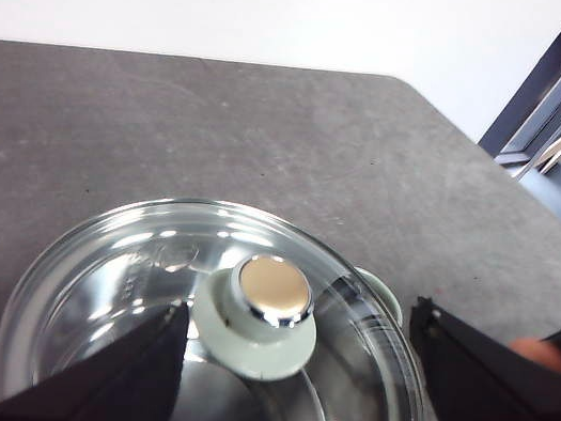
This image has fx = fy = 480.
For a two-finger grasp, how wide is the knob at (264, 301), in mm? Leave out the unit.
60
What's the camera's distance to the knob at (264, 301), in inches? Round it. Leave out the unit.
10
